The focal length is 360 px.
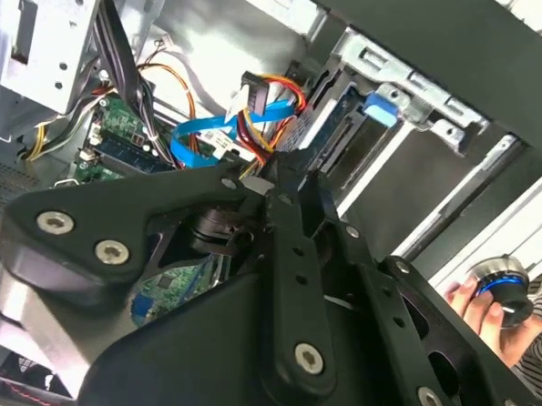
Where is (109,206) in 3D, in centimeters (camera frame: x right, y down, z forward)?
(-3.5, 0.1, 7.9)

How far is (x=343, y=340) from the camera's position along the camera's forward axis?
0.265 ft

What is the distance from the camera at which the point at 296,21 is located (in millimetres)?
148

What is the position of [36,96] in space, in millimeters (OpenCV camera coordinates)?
(-114, -52, 174)

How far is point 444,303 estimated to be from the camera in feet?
0.347

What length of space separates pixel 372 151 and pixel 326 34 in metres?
0.069

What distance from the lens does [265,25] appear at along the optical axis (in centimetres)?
30.2

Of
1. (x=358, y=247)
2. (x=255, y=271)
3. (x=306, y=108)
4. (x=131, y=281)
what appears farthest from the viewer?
(x=306, y=108)

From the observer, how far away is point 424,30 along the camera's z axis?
0.144 metres

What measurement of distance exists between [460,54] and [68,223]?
0.156m

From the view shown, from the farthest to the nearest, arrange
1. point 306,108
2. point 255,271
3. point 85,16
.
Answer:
1. point 306,108
2. point 85,16
3. point 255,271

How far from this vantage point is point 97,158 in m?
0.337

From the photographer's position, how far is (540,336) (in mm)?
680

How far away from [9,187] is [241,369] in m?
0.333

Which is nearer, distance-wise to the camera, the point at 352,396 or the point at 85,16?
the point at 352,396

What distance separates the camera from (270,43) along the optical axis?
0.309 metres

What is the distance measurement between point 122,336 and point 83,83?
0.224 metres

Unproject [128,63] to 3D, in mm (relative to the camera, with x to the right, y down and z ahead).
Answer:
(-80, -79, 202)

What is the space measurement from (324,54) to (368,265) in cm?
9.4

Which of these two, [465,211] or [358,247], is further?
[465,211]

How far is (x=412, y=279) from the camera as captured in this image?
113 mm

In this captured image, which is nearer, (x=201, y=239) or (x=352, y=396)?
(x=352, y=396)

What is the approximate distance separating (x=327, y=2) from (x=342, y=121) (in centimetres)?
6.2
